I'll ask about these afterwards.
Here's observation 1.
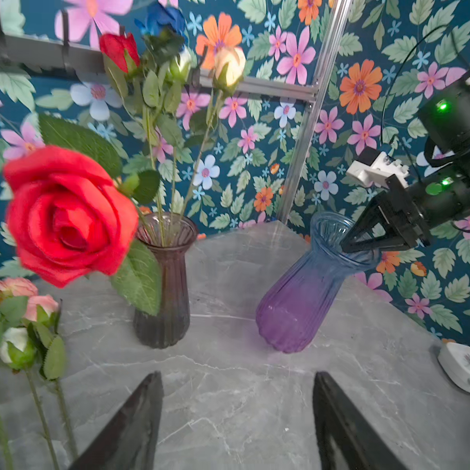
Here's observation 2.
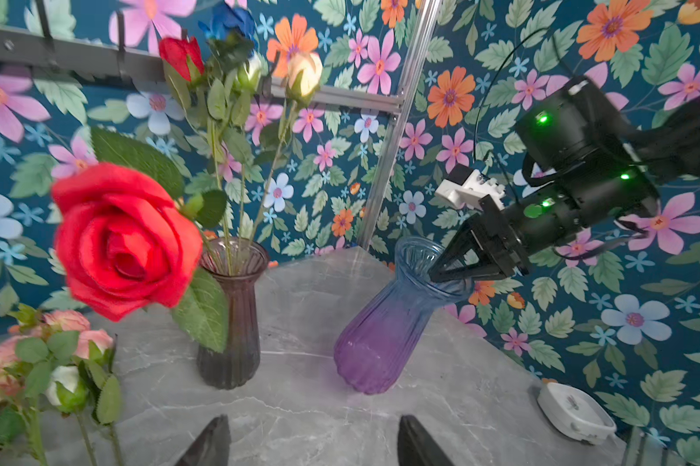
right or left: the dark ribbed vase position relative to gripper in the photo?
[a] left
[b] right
[a]
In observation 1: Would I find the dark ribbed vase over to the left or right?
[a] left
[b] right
[a]
